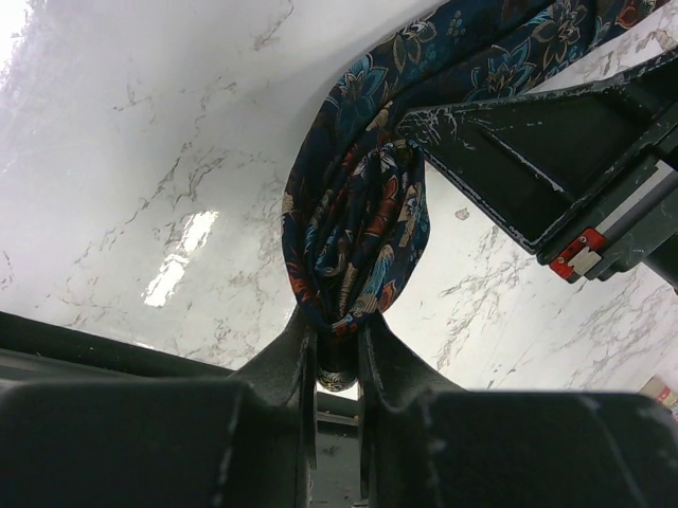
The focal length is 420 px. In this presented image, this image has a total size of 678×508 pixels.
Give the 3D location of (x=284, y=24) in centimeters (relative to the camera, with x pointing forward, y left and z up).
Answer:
(15.5, 2.3, 8.7)

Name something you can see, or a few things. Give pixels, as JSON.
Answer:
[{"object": "floral tie", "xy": [355, 227]}]

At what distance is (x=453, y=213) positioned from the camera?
240 mm

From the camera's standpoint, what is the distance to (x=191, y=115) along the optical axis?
6.13 inches

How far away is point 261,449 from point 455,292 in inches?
9.38

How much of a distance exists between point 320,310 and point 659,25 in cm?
27.5

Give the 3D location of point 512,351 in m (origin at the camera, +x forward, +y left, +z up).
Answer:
(0.343, -0.139, -0.080)

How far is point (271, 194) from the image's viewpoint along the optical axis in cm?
18.5

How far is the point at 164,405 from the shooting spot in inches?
1.34

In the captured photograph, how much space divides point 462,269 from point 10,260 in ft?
0.755

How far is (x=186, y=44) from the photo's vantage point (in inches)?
5.69

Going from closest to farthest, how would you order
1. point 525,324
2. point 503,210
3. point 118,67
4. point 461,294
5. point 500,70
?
point 118,67 → point 503,210 → point 500,70 → point 461,294 → point 525,324

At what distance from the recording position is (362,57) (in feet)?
0.564

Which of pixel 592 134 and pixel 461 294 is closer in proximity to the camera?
pixel 592 134

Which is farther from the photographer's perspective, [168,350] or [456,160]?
[168,350]

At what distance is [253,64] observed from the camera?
157mm

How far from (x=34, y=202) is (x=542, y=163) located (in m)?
0.185

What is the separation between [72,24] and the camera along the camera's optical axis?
5.07 inches
